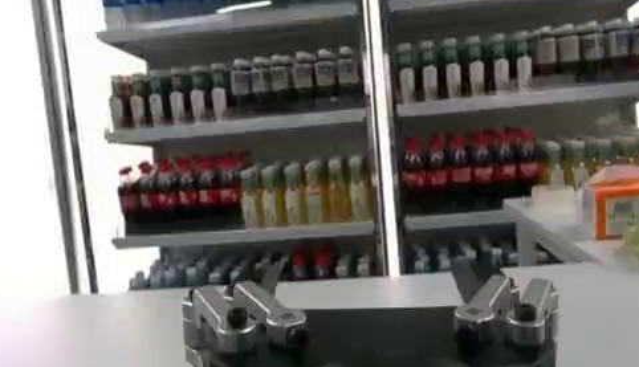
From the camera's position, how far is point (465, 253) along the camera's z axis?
136.6 cm

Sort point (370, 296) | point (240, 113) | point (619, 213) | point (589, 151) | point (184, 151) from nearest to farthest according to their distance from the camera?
point (370, 296)
point (619, 213)
point (589, 151)
point (240, 113)
point (184, 151)

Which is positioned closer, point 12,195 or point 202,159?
point 202,159

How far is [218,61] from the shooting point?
1761 mm

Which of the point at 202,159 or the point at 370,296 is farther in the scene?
the point at 202,159

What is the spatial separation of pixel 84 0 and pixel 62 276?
1.38m

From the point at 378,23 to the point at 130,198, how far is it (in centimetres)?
100.2

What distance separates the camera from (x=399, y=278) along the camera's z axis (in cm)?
63.5

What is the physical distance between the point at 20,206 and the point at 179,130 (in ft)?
4.61

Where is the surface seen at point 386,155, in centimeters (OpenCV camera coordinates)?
(19.4, -8.0, 125.2)

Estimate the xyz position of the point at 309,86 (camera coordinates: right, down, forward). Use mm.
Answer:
(-30, -317, 1448)

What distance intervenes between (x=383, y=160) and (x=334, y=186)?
0.23m

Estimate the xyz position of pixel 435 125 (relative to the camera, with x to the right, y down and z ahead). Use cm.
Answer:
(44.2, -22.1, 163.5)

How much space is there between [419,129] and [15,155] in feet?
6.70

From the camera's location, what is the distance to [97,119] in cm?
222.7

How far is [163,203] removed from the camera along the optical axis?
4.973 ft

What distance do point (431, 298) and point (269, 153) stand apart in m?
1.33

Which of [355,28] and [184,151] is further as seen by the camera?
[184,151]

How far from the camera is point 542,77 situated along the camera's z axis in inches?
52.81

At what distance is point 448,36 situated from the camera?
1.57 m

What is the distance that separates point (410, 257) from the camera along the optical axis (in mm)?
1456

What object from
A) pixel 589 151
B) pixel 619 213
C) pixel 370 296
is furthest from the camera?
pixel 589 151

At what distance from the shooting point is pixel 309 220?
4.727 feet
